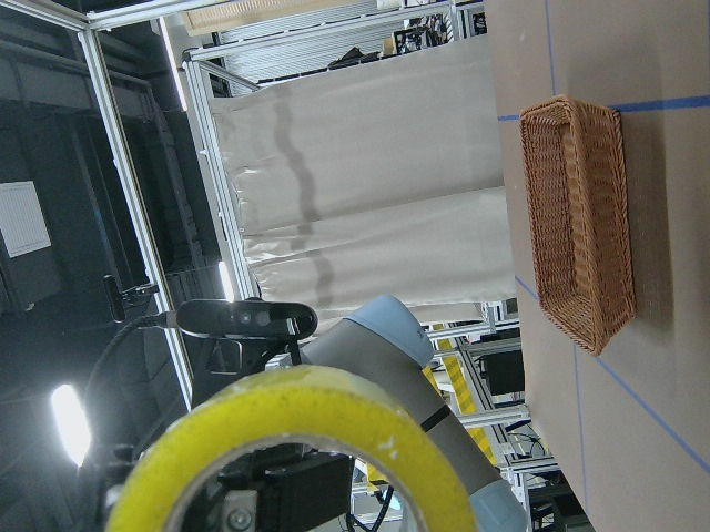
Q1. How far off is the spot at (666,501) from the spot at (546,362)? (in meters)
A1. Approximately 0.473 meters.

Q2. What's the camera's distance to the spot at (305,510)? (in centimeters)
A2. About 23.2 centimeters from the camera.

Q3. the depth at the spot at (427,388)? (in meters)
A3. I'd say 0.441 meters.

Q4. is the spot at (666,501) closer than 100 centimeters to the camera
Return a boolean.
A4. true

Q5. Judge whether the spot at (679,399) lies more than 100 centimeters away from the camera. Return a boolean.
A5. false

